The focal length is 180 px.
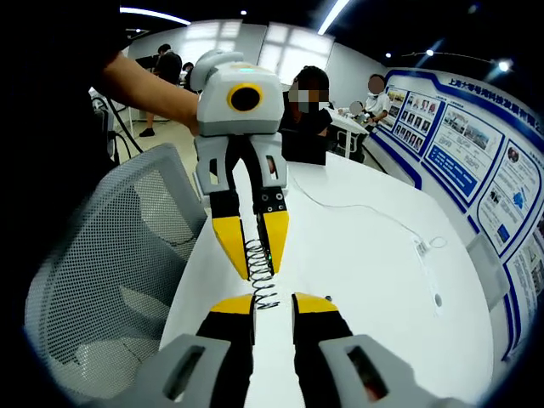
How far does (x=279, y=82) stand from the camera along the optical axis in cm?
11.5

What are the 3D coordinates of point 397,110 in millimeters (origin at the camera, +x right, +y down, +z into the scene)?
(2526, -2075, 2622)

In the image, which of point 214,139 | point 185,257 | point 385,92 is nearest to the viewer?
point 214,139

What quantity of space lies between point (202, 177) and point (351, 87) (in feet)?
15.799

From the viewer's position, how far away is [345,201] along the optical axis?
49.4 centimetres

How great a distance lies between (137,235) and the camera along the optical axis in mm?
211

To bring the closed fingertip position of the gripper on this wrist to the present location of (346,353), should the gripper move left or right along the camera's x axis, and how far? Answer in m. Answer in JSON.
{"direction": "right", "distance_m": 0.021}

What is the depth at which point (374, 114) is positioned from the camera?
192.6 cm

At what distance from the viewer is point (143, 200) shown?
0.706 ft

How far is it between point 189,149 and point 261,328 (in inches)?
92.65

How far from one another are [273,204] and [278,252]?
3.9 cm

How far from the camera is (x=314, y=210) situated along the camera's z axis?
42.8 cm

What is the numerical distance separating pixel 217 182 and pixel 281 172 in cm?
5.6

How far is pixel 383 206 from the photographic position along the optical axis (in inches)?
21.23

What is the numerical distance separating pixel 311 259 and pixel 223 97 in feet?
0.958

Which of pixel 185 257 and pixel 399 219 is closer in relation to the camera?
pixel 185 257

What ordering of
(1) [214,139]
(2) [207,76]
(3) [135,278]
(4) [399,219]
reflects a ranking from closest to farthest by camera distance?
(2) [207,76] < (1) [214,139] < (3) [135,278] < (4) [399,219]

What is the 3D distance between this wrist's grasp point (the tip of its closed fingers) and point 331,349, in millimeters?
81

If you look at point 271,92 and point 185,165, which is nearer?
point 271,92

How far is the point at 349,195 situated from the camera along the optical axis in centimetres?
52.6

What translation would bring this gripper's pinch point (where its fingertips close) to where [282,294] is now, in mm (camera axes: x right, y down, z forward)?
(7, 69, 130)

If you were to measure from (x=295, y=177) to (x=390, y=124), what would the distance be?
12.448 ft

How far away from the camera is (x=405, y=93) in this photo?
90.25 inches

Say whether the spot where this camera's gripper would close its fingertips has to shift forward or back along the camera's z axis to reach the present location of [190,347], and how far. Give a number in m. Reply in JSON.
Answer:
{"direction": "back", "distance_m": 0.077}

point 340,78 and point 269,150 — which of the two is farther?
point 340,78

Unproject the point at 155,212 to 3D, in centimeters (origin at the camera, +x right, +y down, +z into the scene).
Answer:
(-19.4, 0.4, 24.2)

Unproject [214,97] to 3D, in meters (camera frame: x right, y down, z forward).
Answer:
(-0.046, -0.086, 0.111)
